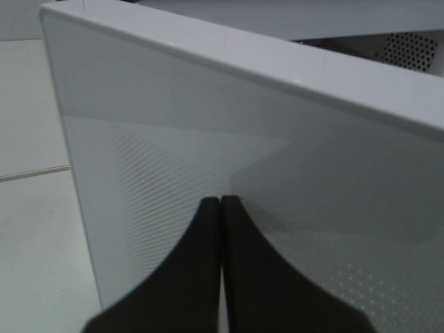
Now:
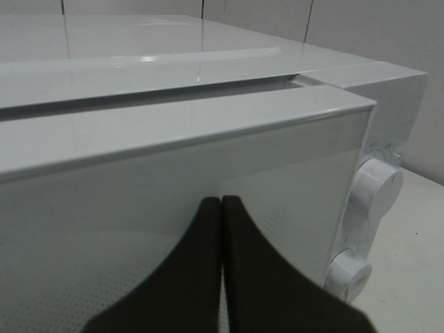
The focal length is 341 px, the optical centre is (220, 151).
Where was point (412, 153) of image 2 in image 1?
out of view
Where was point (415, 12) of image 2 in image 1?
out of view
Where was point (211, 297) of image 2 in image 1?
on the gripper
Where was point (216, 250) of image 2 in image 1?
on the gripper
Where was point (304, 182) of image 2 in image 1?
out of view
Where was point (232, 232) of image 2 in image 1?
on the gripper
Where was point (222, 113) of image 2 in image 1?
out of view
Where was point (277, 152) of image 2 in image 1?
out of view
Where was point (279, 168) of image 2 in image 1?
out of view
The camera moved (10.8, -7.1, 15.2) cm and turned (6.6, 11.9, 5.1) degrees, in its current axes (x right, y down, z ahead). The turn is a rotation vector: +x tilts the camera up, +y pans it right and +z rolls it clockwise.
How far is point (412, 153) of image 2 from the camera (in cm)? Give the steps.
Match in image 1: out of view, so can't triangulate
Estimated depth ≈ 60.7 cm
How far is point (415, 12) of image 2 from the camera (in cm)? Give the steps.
Match in image 1: out of view, so can't triangulate
Estimated depth ≈ 54.6 cm
